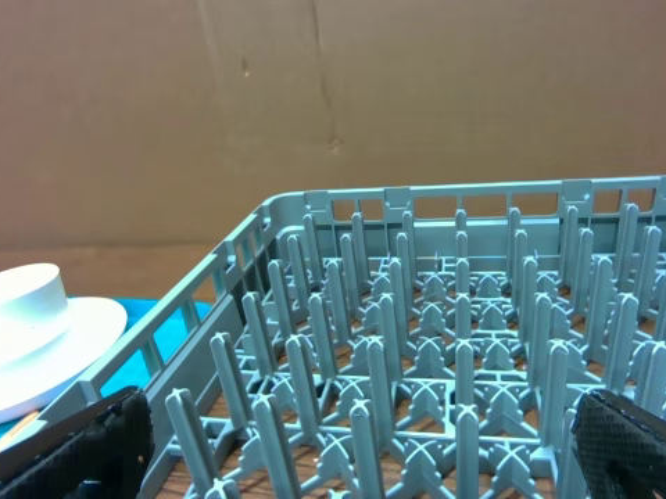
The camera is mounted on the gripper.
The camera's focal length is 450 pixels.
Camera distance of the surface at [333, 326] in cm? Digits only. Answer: 43.0
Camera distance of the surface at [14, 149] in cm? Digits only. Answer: 71.4
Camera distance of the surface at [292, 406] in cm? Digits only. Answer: 33.3
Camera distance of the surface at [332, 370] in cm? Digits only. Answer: 35.0
